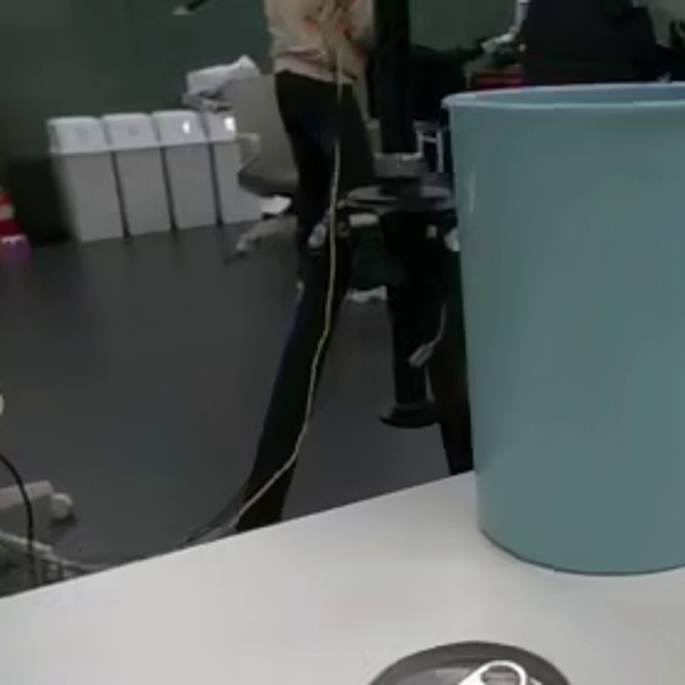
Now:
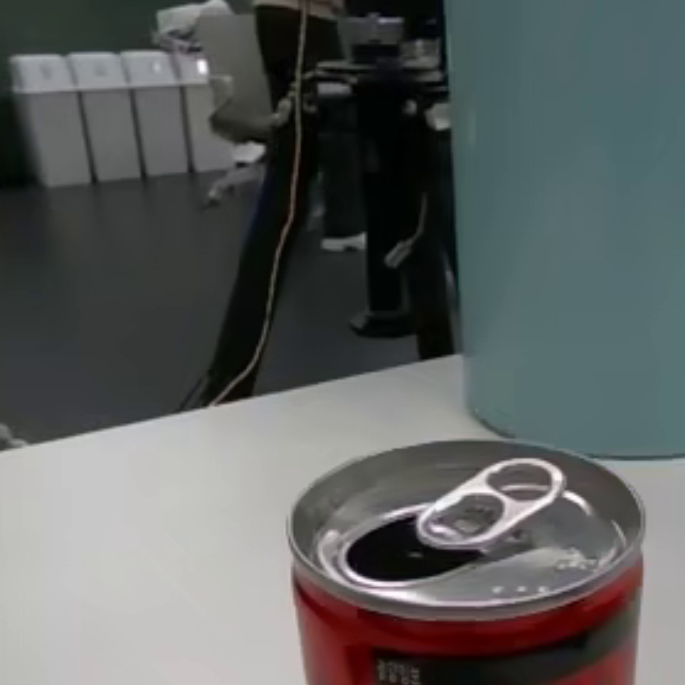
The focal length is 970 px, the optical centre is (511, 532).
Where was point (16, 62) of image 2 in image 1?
[53, 124]
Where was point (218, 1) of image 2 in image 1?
[245, 61]
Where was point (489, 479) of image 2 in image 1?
[481, 676]
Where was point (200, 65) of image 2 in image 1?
[228, 123]
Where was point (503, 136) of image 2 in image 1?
[504, 328]
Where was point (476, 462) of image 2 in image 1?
[474, 659]
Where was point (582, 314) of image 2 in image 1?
[570, 463]
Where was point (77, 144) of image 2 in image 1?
[111, 200]
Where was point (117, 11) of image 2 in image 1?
[148, 72]
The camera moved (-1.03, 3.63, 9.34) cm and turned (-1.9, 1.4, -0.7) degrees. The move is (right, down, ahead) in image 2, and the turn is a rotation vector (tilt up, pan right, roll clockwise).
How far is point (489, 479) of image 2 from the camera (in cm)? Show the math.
In image 1: (481, 676)
Lens distortion: small
Without the rotation = (481, 676) rotated by (1.9, -1.4, 0.7) degrees = (456, 643)
Disparity in y = 643 - 479 = 164 px
Pixels from centre = 643 - 532 = 111 px
Depth = (focal length · move down - pixels from centre · move ahead) / disparity = (970 · 3.63 - 111 · 9.34) / 164 = (3521.1 - 1036.74) / 164 = 2484.36 / 164 = 15.1 cm
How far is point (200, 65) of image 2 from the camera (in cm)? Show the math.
In image 1: (228, 123)
Lens distortion: small
Without the rotation = (228, 123) rotated by (1.9, -1.4, 0.7) degrees = (203, 78)
Disparity in y = 78 - 65 = 13 px
Pixels from centre = 78 - 532 = -454 px
Depth = (focal length · move down - pixels from centre · move ahead) / disparity = (970 · 3.63 - (-454) · 9.34) / 13 = (3521.1 - (-4240.36)) / 13 = 7761.46 / 13 = 597.0 cm
